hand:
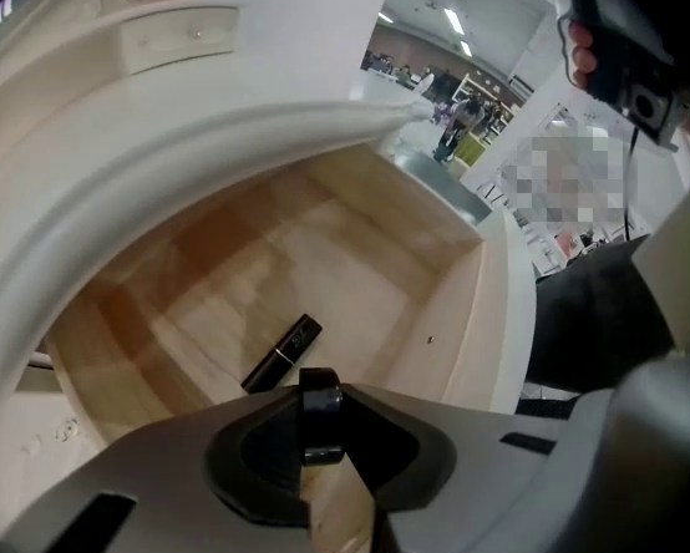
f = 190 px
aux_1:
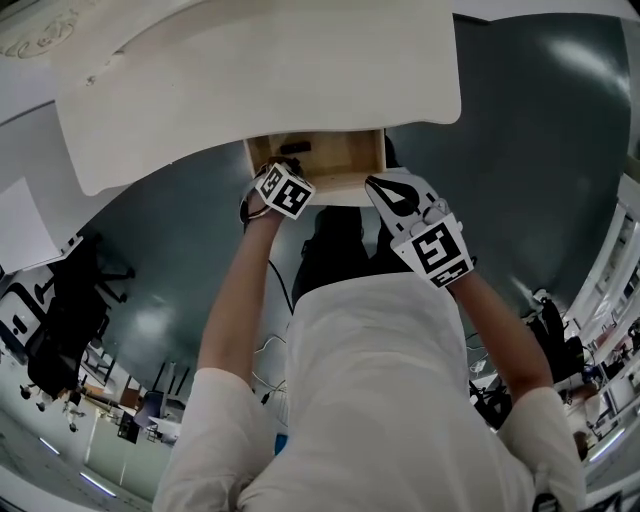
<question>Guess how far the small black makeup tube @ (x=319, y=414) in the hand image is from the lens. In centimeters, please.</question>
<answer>8.2 cm.</answer>
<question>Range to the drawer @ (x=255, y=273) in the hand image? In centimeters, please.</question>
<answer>16.1 cm.</answer>
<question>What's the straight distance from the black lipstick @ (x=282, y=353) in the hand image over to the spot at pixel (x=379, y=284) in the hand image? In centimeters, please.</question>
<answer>11.9 cm.</answer>
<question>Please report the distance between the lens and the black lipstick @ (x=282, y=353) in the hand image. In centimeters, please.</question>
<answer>12.9 cm.</answer>
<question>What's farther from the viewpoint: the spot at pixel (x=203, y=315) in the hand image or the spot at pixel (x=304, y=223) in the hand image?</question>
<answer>The spot at pixel (x=304, y=223) in the hand image.</answer>
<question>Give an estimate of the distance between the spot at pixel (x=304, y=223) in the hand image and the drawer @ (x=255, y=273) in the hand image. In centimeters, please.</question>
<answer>7.8 cm.</answer>
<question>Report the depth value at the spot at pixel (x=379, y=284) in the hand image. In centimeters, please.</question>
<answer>19.8 cm.</answer>
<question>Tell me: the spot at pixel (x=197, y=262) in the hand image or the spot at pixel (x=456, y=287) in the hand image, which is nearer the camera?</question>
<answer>The spot at pixel (x=197, y=262) in the hand image.</answer>
